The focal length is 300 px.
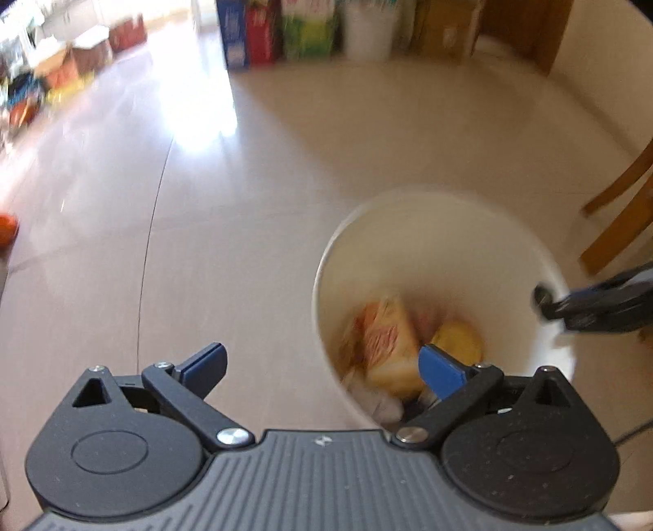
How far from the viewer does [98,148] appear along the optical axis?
0.703 m

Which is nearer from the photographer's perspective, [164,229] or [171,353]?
[171,353]

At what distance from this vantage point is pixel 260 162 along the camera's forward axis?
25.87 inches

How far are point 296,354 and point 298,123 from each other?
59.6 centimetres

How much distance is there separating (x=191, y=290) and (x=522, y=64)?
2307 mm

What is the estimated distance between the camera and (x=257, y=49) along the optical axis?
3.003 ft

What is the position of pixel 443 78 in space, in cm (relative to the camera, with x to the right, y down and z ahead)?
(50.5, -80.8, 99.5)

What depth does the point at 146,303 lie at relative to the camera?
48.1 cm

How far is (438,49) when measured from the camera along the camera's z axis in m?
1.082

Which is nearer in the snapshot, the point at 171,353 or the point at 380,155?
the point at 171,353

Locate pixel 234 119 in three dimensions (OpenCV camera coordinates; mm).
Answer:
(-240, -428, 747)

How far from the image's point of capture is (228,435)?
0.061 metres

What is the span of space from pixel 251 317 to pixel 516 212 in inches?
25.98

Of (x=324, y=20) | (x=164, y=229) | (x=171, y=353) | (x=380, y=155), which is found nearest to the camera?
(x=171, y=353)

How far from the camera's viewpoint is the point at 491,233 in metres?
0.263

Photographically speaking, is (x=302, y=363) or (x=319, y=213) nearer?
(x=302, y=363)

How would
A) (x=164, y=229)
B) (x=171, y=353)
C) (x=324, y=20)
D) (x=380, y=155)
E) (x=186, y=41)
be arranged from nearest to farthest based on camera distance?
(x=171, y=353)
(x=164, y=229)
(x=380, y=155)
(x=324, y=20)
(x=186, y=41)

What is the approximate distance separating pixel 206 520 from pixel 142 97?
4.110 ft

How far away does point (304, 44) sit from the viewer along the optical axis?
3.179ft

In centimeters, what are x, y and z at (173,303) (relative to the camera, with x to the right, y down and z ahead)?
(-25.5, 5.0, 48.5)

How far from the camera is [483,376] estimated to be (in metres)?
0.086

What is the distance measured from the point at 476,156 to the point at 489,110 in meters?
0.373

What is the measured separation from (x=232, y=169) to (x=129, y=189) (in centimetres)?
26.5
